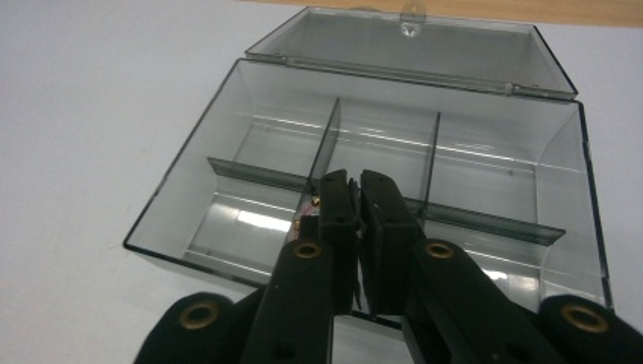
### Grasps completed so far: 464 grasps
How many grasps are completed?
464 grasps

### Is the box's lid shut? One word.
No

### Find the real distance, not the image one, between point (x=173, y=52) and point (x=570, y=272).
307mm

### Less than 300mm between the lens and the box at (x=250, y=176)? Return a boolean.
true

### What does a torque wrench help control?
How tightly a bolt is turned

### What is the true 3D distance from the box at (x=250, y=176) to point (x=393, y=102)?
93mm

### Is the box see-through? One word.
Yes

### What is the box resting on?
A white surface

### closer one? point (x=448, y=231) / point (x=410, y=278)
point (x=410, y=278)

